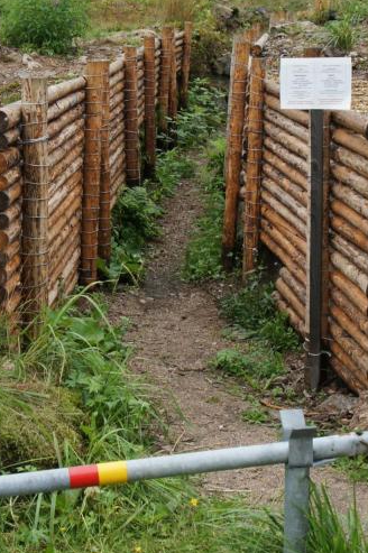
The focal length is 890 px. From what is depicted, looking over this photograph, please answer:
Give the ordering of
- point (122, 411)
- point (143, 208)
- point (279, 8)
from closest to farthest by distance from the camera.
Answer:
point (122, 411) → point (143, 208) → point (279, 8)

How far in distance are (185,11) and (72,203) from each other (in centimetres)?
962

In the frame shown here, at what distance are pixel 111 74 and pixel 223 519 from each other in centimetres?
556

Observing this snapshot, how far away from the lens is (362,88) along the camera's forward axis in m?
8.32

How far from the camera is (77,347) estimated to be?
199 inches

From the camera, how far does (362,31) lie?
1307cm

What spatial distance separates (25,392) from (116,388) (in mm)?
656

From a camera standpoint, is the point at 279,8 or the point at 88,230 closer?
the point at 88,230

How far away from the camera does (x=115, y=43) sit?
479 inches

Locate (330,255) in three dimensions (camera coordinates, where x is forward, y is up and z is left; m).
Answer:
(5.61, 0.14, -0.91)

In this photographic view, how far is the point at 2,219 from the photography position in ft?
15.1

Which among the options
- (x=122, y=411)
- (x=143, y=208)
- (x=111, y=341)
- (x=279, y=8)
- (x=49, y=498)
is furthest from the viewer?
(x=279, y=8)

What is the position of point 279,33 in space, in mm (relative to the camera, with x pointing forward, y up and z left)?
(14088, 3885, -1535)

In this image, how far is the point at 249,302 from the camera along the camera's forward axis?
22.8 ft

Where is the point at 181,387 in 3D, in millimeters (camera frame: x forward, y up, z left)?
(5519, -675, 19)

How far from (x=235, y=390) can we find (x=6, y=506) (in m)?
2.30

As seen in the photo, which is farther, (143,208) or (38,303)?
(143,208)

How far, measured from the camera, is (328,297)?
5.68 metres

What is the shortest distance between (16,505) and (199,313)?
3.57m

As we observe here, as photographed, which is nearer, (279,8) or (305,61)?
(305,61)

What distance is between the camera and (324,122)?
5495 millimetres

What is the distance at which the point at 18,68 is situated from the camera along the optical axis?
9678 millimetres

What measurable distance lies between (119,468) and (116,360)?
104 inches
